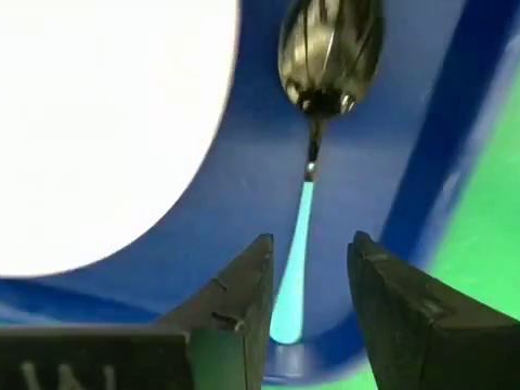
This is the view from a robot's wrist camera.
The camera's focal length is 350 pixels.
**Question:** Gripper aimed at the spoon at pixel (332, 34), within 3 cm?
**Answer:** nope

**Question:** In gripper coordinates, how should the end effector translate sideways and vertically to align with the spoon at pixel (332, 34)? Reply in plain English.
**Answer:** Go 0.7 cm to the right and 6.5 cm up.

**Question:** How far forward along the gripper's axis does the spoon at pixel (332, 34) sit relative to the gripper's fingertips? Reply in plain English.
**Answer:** It's 4.8 cm.

